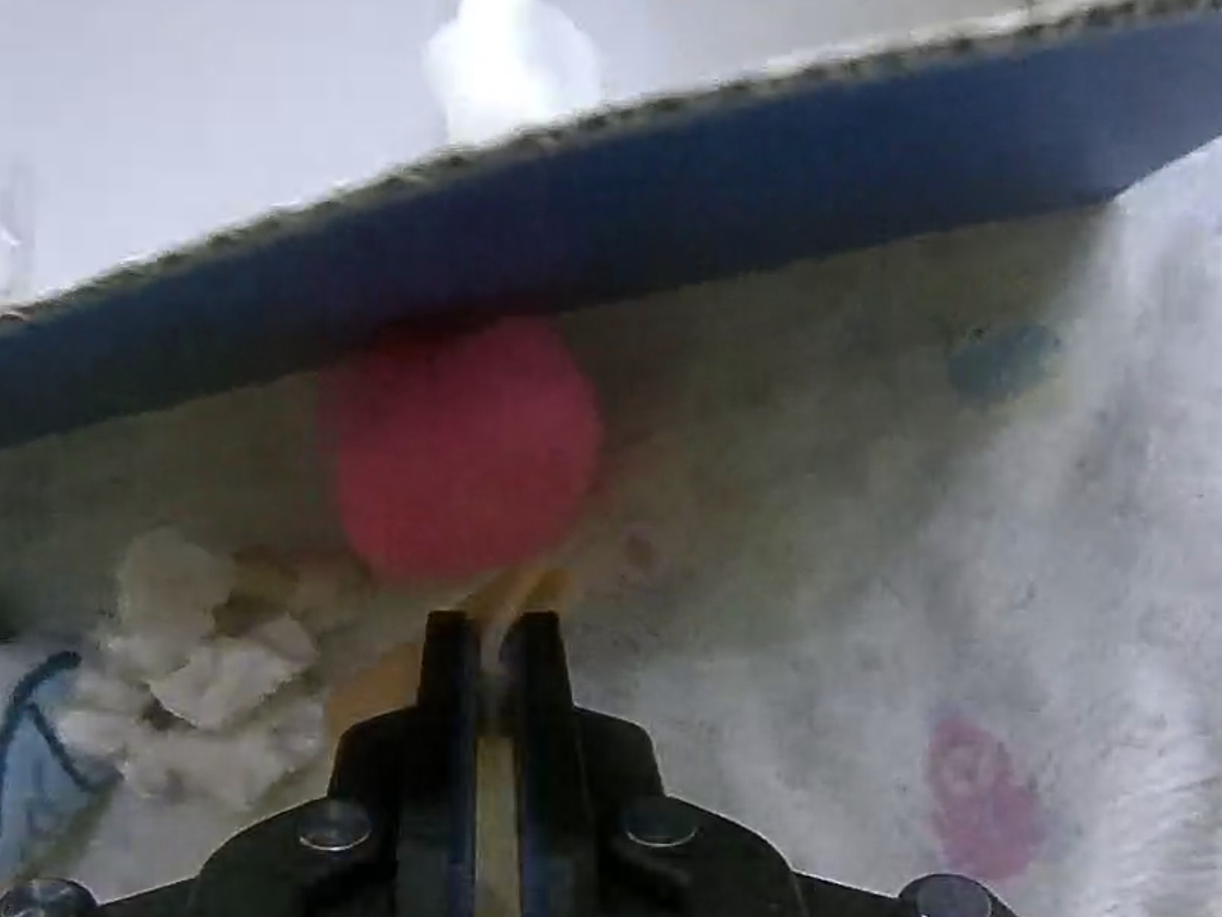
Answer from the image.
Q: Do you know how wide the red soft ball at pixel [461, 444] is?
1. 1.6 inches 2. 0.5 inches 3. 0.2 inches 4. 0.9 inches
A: 1. 1.6 inches
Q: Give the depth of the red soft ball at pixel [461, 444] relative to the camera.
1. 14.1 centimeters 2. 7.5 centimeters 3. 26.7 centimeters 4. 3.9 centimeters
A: 1. 14.1 centimeters
